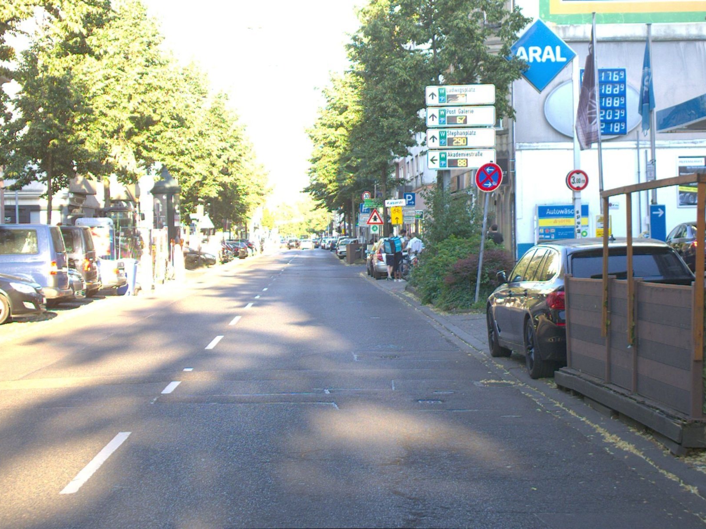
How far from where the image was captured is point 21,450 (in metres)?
11.2

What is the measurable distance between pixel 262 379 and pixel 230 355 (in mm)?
3263

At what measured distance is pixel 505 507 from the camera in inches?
343

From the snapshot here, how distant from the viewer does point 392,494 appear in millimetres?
9043

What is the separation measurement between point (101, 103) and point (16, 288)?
1791 cm

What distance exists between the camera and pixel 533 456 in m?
10.8

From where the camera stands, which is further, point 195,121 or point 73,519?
point 195,121

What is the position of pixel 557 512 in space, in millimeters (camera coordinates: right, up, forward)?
(1154, -1387, 8527)

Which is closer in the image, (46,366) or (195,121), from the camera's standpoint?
(46,366)

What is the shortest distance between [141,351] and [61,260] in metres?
12.3

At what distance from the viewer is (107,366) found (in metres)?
18.9

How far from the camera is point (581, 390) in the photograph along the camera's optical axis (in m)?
14.6

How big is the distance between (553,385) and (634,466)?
5.39 m

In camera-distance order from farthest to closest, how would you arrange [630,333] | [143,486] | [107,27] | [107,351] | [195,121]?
[195,121] > [107,27] > [107,351] > [630,333] > [143,486]

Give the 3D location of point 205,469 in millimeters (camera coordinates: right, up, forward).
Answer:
(-984, -1356, 10079)

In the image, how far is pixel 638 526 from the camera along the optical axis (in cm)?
821

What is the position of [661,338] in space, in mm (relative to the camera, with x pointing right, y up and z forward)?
(2367, -566, 11619)

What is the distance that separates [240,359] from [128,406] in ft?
16.2

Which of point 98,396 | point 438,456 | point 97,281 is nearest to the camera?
point 438,456

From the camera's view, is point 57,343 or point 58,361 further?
point 57,343

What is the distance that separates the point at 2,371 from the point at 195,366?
2.63m

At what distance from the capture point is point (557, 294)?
15.8 m

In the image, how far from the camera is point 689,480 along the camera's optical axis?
953 cm
